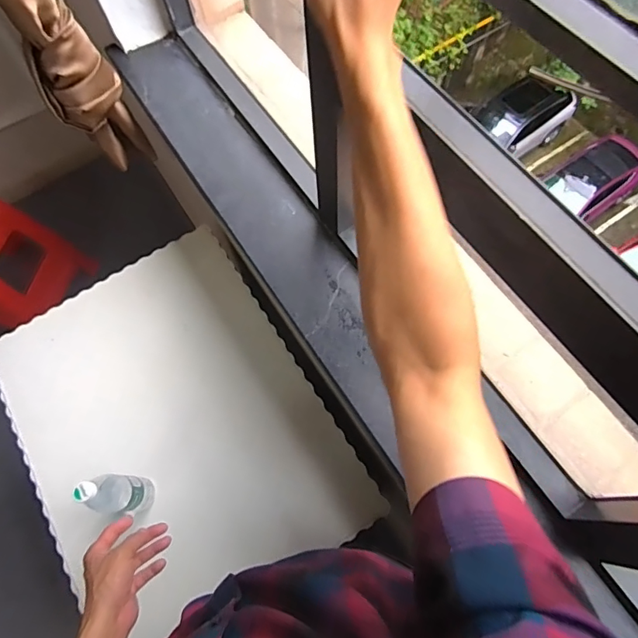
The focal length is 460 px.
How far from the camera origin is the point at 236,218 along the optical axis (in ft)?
2.678

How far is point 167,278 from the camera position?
1.098 meters

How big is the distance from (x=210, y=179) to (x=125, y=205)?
1.295m

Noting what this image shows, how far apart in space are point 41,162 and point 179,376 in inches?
71.99

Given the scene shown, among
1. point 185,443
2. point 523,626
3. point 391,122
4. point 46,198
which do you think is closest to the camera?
point 523,626

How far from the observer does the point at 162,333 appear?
1.058 metres

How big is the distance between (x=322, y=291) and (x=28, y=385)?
0.743m

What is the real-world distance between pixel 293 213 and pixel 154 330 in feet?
1.549

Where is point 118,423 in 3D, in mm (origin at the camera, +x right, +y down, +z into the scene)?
(-437, 228, 1010)

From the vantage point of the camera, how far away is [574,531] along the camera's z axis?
23.07 inches

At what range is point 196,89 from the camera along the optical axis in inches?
36.21

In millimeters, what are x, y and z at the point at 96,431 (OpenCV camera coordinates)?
(-483, 244, 1003)

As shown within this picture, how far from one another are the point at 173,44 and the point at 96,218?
120.5cm

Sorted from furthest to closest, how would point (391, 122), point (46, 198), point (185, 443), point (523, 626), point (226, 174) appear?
point (46, 198) → point (185, 443) → point (226, 174) → point (391, 122) → point (523, 626)

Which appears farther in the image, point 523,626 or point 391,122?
point 391,122

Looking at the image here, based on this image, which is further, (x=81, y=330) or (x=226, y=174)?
(x=81, y=330)

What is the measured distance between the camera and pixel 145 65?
95.9 cm

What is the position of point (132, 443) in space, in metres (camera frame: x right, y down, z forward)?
(-0.399, 0.266, 0.992)

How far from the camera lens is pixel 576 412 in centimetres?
67.0

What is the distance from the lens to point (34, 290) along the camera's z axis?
156.8 centimetres

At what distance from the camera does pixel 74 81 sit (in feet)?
2.736

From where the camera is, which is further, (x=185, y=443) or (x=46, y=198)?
(x=46, y=198)

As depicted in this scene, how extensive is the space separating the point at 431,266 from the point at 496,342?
44.2cm
